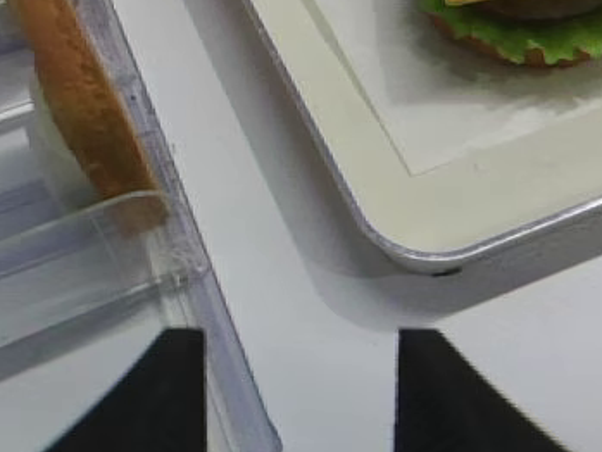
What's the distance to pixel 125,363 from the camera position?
About 12.0 inches
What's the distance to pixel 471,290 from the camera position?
About 12.2 inches
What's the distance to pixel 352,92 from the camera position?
About 14.1 inches
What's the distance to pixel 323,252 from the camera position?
About 12.7 inches
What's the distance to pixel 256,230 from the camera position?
About 13.0 inches
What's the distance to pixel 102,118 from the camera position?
About 10.0 inches
